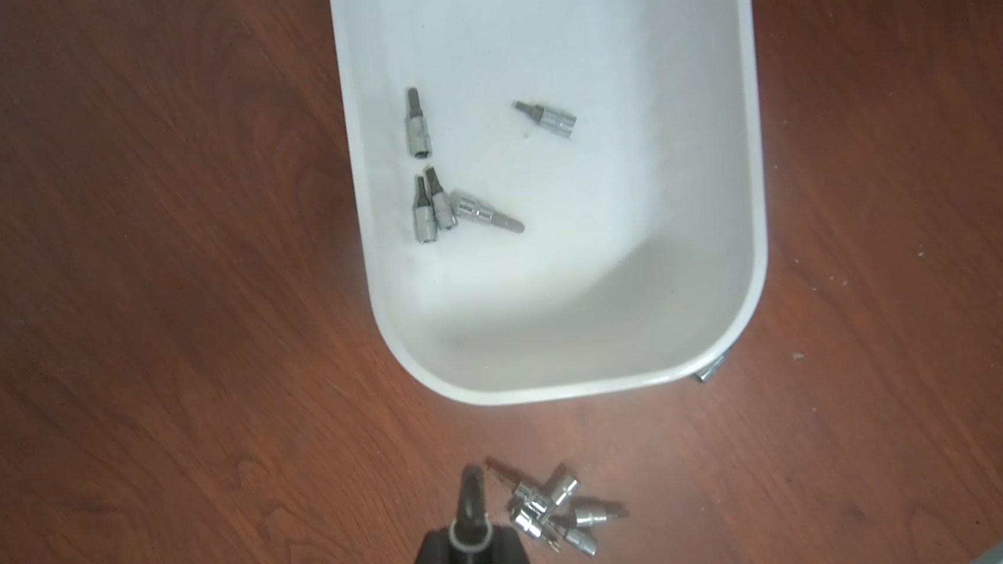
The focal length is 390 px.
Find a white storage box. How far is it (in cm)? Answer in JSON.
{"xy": [604, 301], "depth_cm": 22.7}
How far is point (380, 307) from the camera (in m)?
0.168
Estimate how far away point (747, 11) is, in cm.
17.7
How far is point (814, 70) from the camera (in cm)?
21.9
